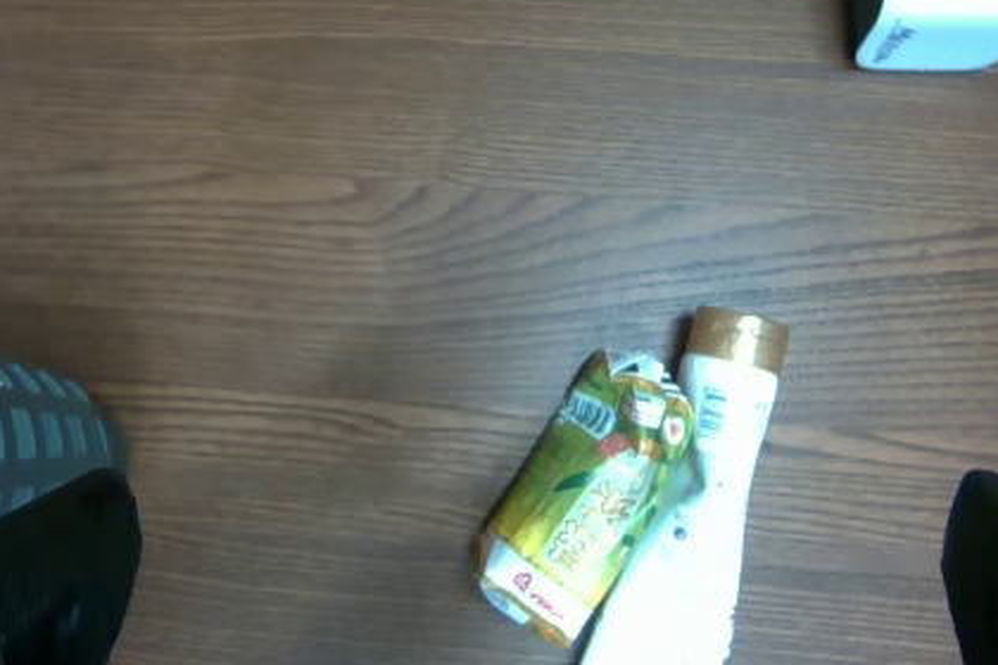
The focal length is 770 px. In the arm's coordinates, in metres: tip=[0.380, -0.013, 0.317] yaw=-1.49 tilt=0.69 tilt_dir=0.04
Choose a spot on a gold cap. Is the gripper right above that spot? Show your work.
Gold cap: pixel (733, 336)
Spot straight below the gripper: (506, 448)
Gap right in the picture ≈ 0.110 m
Gap up in the picture ≈ 0.055 m
Picture right, in the arm's axes = (cos(yaw), sin(yaw)) = (cos(-1.49), sin(-1.49)) = (0.081, -0.997)
Picture up, in the arm's axes = (-sin(yaw), cos(yaw)) = (0.997, 0.081)
Move = gap right * picture right + gap up * picture up = 0.110 * (0.081, -0.997) + 0.055 * (0.997, 0.081) = (0.064, -0.105) m
Target = tip + move = (0.380, -0.013) + (0.064, -0.105) = (0.444, -0.118) m
Distance to move = sqrt(0.064^2 + (-0.105)^2) = 0.123 m
Lined up (within 0.02 m)? 0.123 >= 0.02, so no
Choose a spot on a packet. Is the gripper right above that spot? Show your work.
Packet: pixel (564, 528)
Spot straight below the gripper: (506, 448)
Gap right in the picture ≈ 0.027 m
Gap up in the picture ≈ -0.034 m
Picture right, in the arm's axes = (cos(yaw), sin(yaw)) = (cos(-1.49), sin(-1.49)) = (0.081, -0.997)
Picture up, in the arm's axes = (-sin(yaw), cos(yaw)) = (0.997, 0.081)
Move = gap right * picture right + gap up * picture up = 0.027 * (0.081, -0.997) + (-0.034) * (0.997, 0.081) = (-0.032, -0.030) m
Target = tip + move = (0.380, -0.013) + (-0.032, -0.030) = (0.348, -0.043) m
Distance to move = sqrt((-0.032)^2 + (-0.030)^2) = 0.044 m
Lined up (within 0.02 m)? 0.044 >= 0.02, so no
